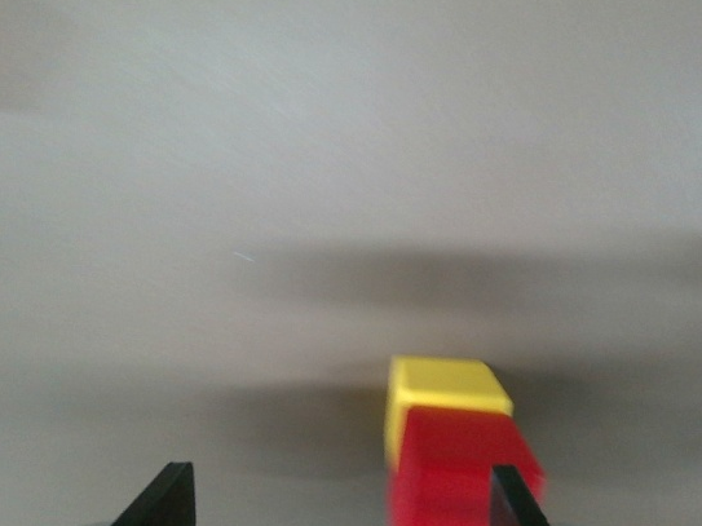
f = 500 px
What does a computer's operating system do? It manages the computer's hardware and lets other programs run on it.
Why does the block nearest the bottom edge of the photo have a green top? Its top isn't green; that block is red all over.
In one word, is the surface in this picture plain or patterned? Plain
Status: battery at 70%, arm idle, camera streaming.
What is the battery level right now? The battery is at 70%.
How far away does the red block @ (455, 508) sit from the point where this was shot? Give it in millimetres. The depth is 179mm.
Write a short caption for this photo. Two colourful blocks near a gripper
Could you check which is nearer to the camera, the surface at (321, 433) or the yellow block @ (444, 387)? The yellow block @ (444, 387) is closer to the camera.
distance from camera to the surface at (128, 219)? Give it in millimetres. Somewhere near 263mm.
